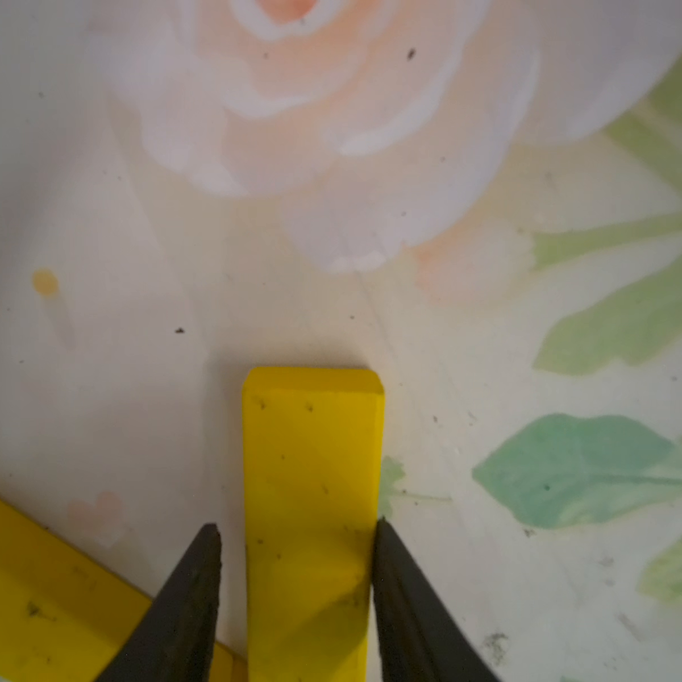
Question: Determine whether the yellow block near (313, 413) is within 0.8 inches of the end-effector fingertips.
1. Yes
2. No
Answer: 2. No

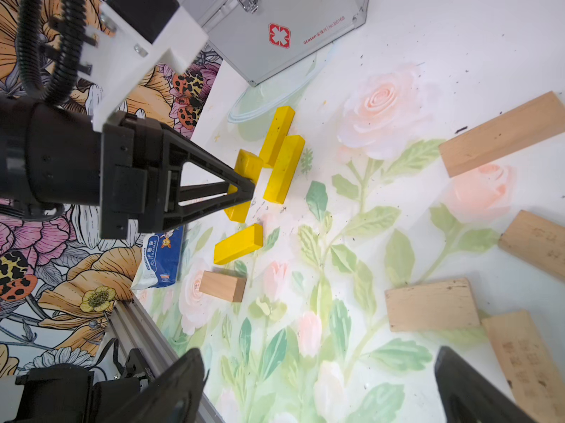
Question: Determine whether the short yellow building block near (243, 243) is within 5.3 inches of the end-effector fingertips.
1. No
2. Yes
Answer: 1. No

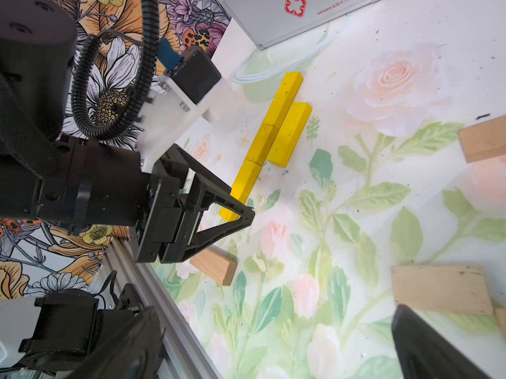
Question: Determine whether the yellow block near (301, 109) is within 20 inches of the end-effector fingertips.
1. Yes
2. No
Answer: 1. Yes

